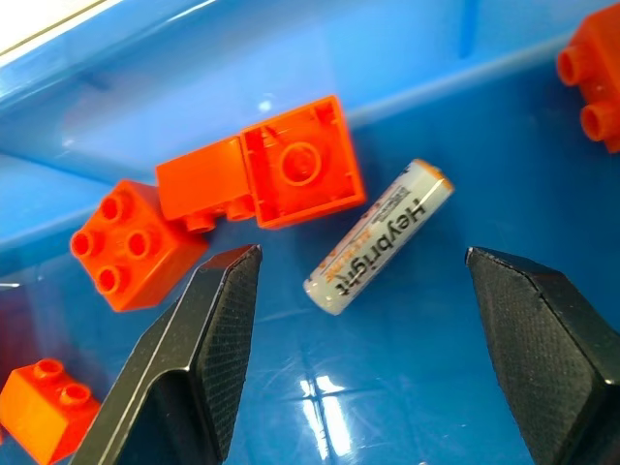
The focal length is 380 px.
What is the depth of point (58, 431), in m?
0.138
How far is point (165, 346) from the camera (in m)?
0.062
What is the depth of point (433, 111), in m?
0.119
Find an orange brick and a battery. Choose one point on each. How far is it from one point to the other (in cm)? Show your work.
Orange brick: pixel (301, 161), depth: about 11.1 cm
Battery: pixel (379, 236), depth: about 11.1 cm
Offset in the image plane: about 3.1 cm
Depth offset = 11.1 - 11.1 = 0.0 cm
Straight-line distance = sqrt(offset in the image plane^2 + depth offset^2) = sqrt(3.1^2 + 0.0^2) = 3.1 cm
